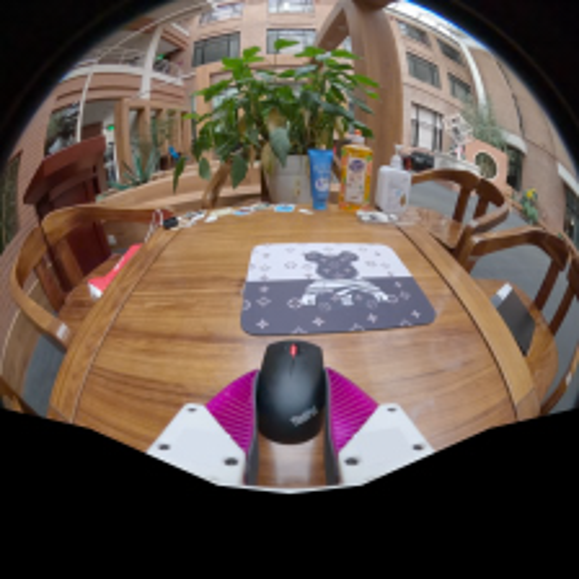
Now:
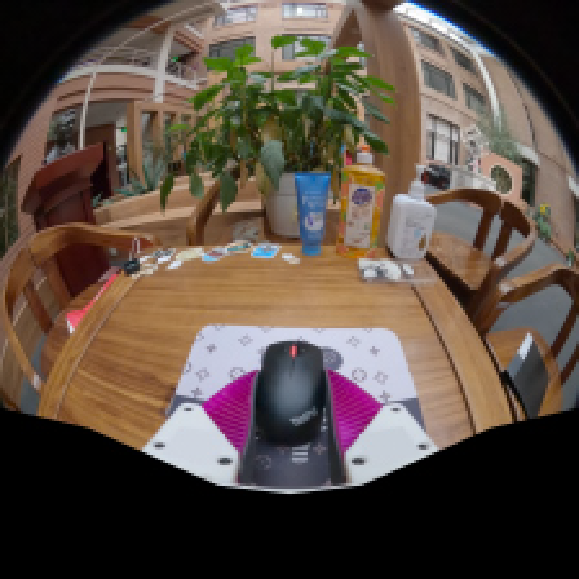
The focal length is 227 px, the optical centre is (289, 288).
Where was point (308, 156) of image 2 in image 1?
[306, 142]
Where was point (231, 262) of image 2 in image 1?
[259, 216]
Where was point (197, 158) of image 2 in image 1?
[207, 144]
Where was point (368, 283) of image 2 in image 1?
[365, 223]
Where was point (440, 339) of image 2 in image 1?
[422, 254]
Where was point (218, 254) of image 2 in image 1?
[246, 211]
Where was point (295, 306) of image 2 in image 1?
[318, 234]
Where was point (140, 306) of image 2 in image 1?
[191, 243]
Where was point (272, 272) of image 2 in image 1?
[295, 218]
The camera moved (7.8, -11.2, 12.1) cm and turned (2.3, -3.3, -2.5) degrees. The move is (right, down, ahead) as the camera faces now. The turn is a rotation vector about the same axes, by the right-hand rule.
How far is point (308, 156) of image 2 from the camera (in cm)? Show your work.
Same point in image 1: (306, 142)
Lens distortion: too large to triangulate
Estimated depth ≈ 73.9 cm
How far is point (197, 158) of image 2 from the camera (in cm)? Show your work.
Same point in image 1: (207, 144)
Lens distortion: too large to triangulate
Estimated depth ≈ 81.4 cm
